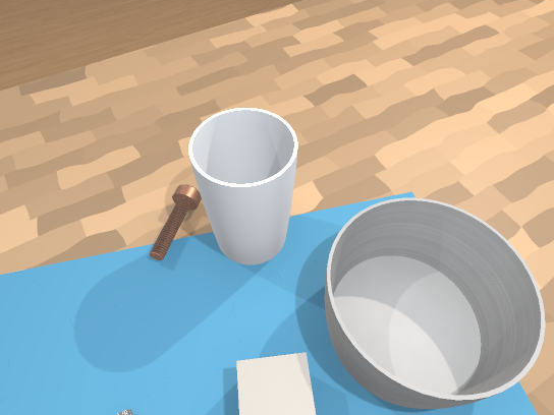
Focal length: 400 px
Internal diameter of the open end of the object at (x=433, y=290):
11.8 centimetres
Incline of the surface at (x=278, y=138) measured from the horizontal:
89°
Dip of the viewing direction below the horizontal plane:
55°
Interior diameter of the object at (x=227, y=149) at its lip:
6.3 centimetres
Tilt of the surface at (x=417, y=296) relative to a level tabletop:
0°
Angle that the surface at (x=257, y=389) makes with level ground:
0°
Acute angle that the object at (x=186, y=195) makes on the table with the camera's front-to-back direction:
16°
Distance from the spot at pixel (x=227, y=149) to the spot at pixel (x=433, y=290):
18.6 centimetres
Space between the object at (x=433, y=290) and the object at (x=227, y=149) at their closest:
4.0 centimetres
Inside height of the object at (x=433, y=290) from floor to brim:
6.6 centimetres
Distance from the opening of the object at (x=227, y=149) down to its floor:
10.6 centimetres
